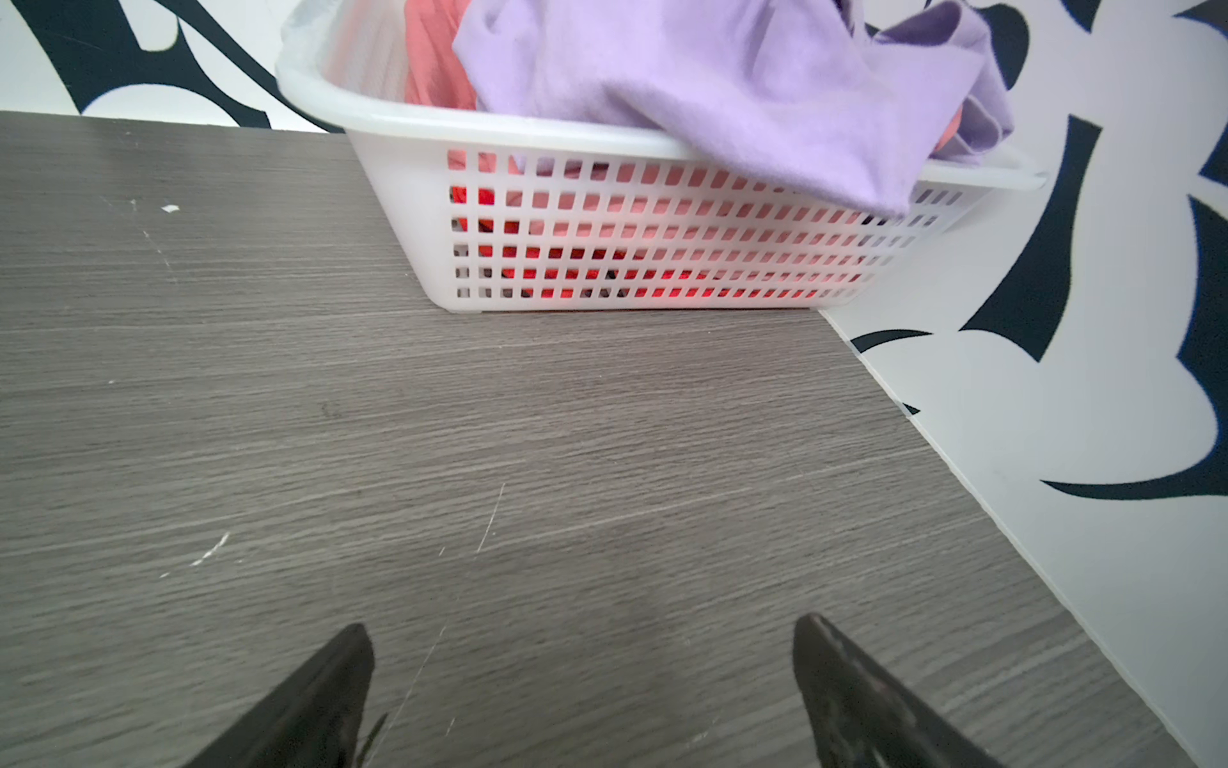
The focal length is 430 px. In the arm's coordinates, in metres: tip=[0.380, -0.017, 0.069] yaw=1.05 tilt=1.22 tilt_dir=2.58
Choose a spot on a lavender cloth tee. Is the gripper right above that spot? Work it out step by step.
Lavender cloth tee: pixel (698, 87)
Where the gripper would land: (562, 690)
Offset right in the image ~ 0.035 m
Offset up in the image ~ 0.161 m
Image right, in the arm's axes = (cos(yaw), sin(yaw)) = (cos(1.05), sin(1.05)) = (0.498, 0.867)
Image up, in the arm's axes = (-sin(yaw), cos(yaw)) = (-0.867, 0.498)
Move = offset right * image right + offset up * image up = 0.035 * (0.498, 0.867) + 0.161 * (-0.867, 0.498) = (-0.122, 0.111) m
Target = tip + move = (0.380, -0.017) + (-0.122, 0.111) = (0.258, 0.094) m
Distance to move = sqrt((-0.122)**2 + 0.111**2) = 0.165 m
Lined up (within 0.02 m)? 0.165 >= 0.02, so no
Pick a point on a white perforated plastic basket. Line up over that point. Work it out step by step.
White perforated plastic basket: pixel (398, 219)
Where the gripper would land: (562, 690)
Offset right in the image ~ -0.079 m
Offset up in the image ~ 0.145 m
Image right, in the arm's axes = (cos(yaw), sin(yaw)) = (cos(1.05), sin(1.05)) = (0.498, 0.867)
Image up, in the arm's axes = (-sin(yaw), cos(yaw)) = (-0.867, 0.498)
Move = offset right * image right + offset up * image up = -0.079 * (0.498, 0.867) + 0.145 * (-0.867, 0.498) = (-0.165, 0.004) m
Target = tip + move = (0.380, -0.017) + (-0.165, 0.004) = (0.215, -0.013) m
Distance to move = sqrt((-0.165)**2 + 0.004**2) = 0.165 m
Lined up before moving (within 0.02 m)? 0.165 >= 0.02, so no
